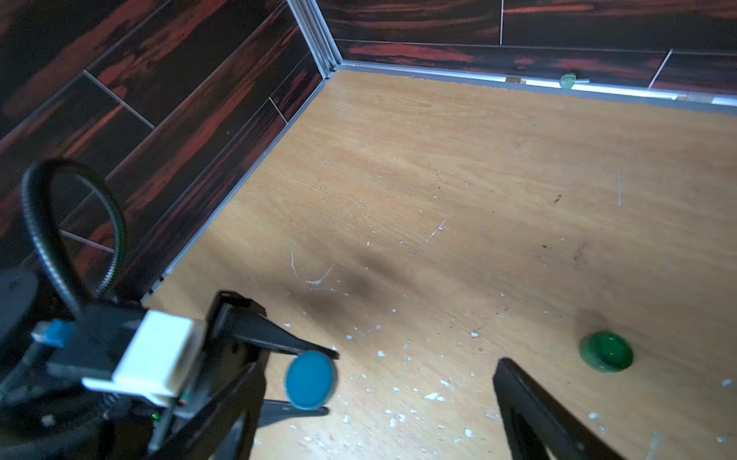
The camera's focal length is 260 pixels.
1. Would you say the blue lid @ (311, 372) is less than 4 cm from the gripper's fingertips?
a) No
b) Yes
a
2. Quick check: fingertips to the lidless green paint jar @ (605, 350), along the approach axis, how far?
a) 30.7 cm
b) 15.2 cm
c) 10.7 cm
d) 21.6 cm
c
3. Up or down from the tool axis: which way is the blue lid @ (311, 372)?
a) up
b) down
b
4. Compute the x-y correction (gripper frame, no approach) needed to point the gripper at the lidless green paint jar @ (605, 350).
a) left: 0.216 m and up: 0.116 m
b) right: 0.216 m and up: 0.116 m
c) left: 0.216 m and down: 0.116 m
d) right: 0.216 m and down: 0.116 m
d
